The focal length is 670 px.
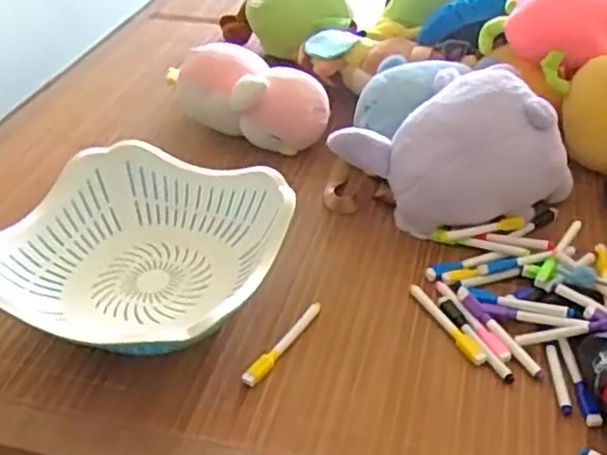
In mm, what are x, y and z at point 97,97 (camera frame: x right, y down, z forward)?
(-321, -203, 1076)

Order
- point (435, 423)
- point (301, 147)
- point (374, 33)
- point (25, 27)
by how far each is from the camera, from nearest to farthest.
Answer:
point (435, 423) < point (301, 147) < point (374, 33) < point (25, 27)

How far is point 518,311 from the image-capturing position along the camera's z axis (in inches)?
25.75

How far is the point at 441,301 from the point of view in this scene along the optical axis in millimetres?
674

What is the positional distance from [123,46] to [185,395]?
0.760 meters

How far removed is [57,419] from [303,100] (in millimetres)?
462

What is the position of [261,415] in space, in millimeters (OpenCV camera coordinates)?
(-37, 164, 590)

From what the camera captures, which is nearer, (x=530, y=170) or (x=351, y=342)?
(x=351, y=342)

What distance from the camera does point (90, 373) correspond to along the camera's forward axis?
25.43 inches

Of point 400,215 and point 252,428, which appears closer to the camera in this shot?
point 252,428

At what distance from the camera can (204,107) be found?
920 mm

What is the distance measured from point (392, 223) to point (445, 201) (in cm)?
8.2

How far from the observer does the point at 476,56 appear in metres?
0.938

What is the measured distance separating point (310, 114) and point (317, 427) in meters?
0.423

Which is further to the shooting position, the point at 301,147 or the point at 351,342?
the point at 301,147

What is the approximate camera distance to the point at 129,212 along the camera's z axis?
30.34 inches

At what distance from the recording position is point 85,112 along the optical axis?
1.051 m

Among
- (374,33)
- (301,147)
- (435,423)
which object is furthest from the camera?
(374,33)

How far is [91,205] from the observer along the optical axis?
0.755m

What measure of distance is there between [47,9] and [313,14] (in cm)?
109.7

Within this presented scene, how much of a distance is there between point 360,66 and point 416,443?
585 mm

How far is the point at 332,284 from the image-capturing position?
71.7 cm

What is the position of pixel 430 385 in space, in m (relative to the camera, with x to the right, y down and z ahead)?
(0.116, 0.144, 0.609)
